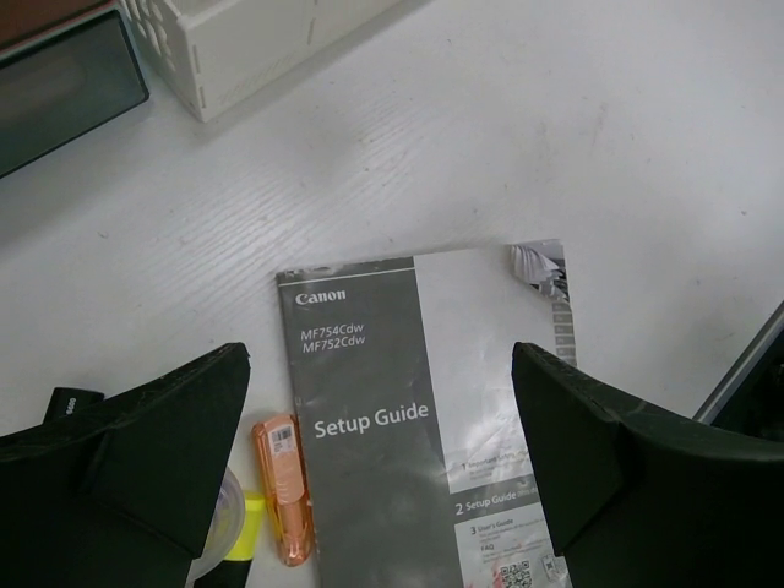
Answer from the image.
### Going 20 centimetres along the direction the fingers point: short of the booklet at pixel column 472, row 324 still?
No.

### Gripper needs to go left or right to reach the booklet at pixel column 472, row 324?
right

